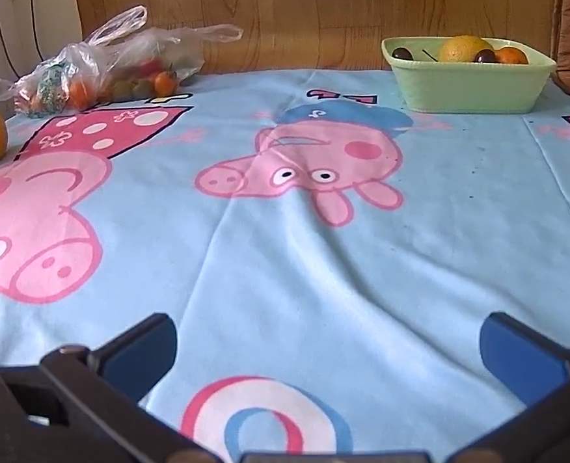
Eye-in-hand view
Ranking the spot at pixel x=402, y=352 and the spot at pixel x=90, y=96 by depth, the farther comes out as the spot at pixel x=90, y=96.
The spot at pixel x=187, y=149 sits 434 mm from the camera.
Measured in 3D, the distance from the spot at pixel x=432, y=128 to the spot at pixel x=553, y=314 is 243 mm.
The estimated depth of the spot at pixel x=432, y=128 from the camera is 419 mm.
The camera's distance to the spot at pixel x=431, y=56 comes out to 515 mm.
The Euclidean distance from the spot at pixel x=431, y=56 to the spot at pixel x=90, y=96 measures 429 mm.
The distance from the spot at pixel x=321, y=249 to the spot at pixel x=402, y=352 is 86 mm.
